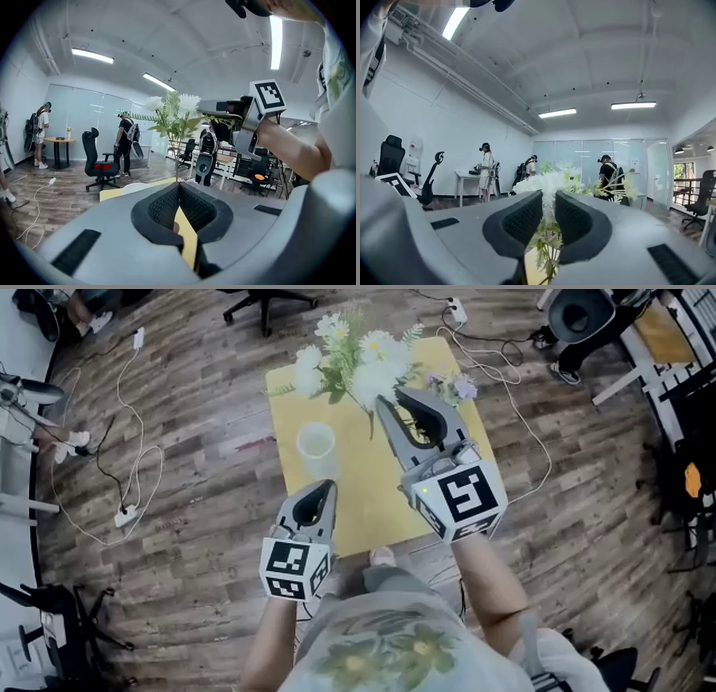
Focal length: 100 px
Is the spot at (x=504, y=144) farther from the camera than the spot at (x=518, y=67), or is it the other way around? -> the spot at (x=504, y=144)
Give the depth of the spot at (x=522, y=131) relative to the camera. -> 4.7m
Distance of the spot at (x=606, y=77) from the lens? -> 2.3m
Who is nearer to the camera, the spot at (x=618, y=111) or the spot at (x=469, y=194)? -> the spot at (x=469, y=194)
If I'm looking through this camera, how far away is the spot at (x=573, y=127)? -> 4.1m
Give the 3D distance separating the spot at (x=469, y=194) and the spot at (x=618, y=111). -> 6.2m
